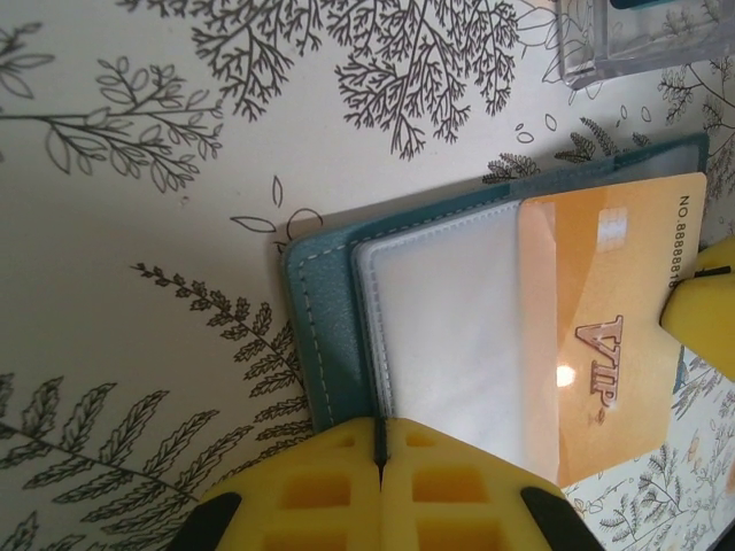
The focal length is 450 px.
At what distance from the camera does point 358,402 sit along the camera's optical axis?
0.092 meters

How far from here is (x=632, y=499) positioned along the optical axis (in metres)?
0.202

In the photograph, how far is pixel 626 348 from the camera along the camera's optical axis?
0.403ft

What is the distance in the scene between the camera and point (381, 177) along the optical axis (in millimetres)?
88

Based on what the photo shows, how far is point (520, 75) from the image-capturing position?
0.103 m

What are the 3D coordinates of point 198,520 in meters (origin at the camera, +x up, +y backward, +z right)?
(-0.031, -0.056, -0.022)

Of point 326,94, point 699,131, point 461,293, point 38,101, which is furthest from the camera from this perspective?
point 699,131

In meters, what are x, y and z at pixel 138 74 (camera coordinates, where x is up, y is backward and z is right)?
(0.028, -0.062, -0.032)

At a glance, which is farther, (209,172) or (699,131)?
(699,131)

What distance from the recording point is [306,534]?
57 millimetres

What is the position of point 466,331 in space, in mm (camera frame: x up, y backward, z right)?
(-12, -101, 21)

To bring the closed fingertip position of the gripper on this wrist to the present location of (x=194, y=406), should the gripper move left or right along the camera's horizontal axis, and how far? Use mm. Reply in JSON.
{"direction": "left", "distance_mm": 32}

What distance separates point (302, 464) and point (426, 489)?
20 millimetres

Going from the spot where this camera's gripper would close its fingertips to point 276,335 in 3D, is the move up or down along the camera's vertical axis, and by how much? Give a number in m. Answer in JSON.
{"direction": "up", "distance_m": 0.023}

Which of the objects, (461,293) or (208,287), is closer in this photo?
(208,287)

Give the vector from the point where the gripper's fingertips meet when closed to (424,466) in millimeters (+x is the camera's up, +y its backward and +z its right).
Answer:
(5, 24, 6)

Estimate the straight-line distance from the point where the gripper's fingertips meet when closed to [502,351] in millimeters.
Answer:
37

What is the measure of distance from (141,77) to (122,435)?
55 millimetres

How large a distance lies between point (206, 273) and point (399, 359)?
0.042 metres

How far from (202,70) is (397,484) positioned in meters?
0.067

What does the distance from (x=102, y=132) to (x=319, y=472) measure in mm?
59

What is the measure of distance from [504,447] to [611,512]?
119 mm

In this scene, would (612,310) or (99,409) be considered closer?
(99,409)

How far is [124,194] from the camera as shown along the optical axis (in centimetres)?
6.4

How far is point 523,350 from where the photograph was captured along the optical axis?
11.1cm

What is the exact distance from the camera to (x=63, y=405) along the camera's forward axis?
0.065 metres

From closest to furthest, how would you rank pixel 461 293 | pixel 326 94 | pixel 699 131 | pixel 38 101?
pixel 38 101 → pixel 326 94 → pixel 461 293 → pixel 699 131
